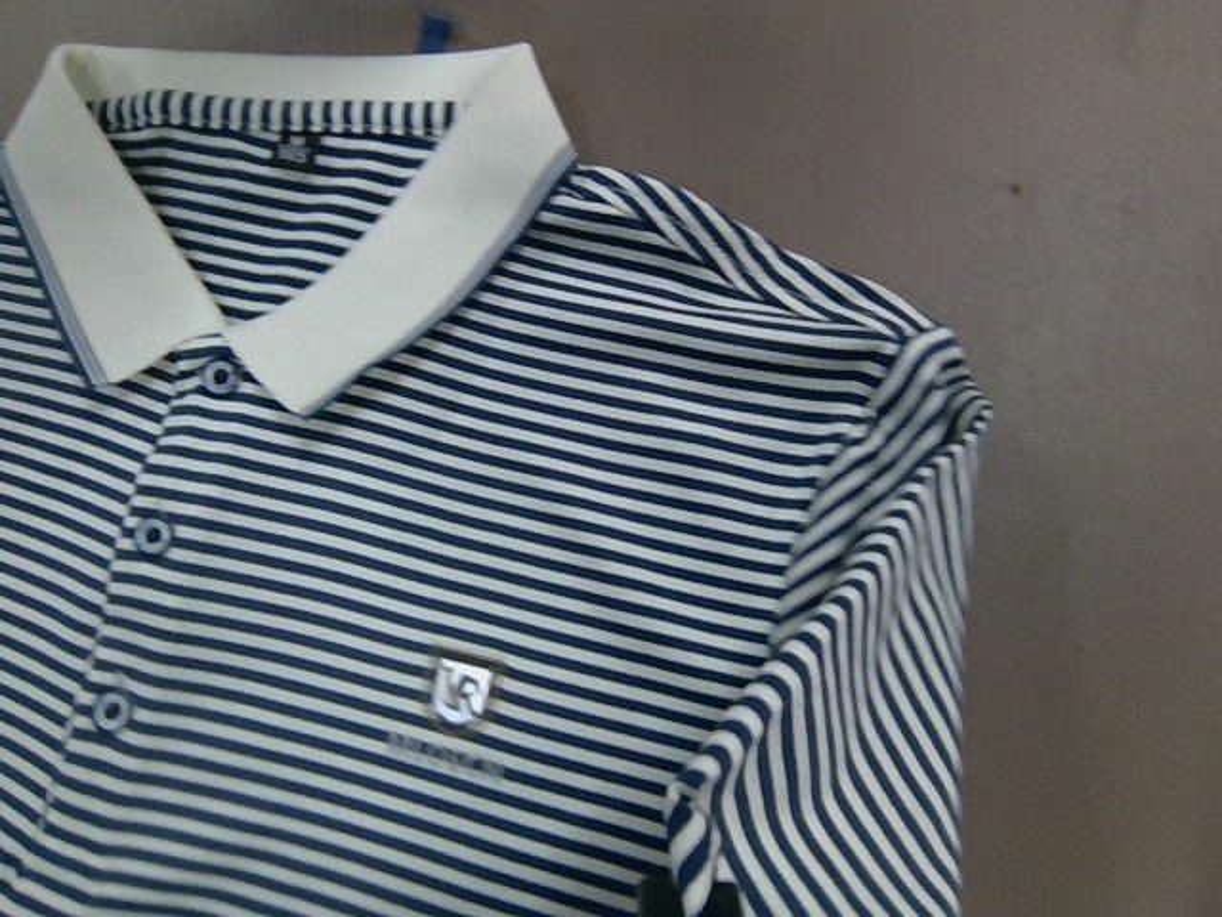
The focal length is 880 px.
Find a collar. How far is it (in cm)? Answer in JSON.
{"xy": [128, 297], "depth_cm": 27.3}
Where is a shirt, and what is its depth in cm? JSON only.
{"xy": [485, 524], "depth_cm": 24.7}
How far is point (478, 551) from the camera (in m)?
0.24
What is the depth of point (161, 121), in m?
0.29
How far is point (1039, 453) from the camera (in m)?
0.23
